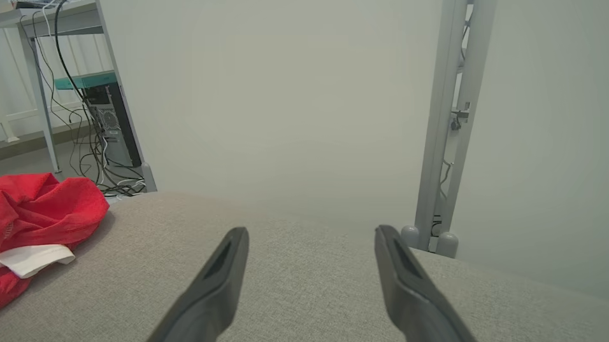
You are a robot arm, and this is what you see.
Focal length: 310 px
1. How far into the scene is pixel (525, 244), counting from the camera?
0.565 m.
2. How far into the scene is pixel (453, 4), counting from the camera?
0.513 m.
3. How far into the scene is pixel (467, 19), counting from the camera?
0.520 m.
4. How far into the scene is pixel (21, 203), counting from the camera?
0.362 m.
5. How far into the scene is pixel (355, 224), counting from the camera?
0.753 m.
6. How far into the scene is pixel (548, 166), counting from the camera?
0.508 m.
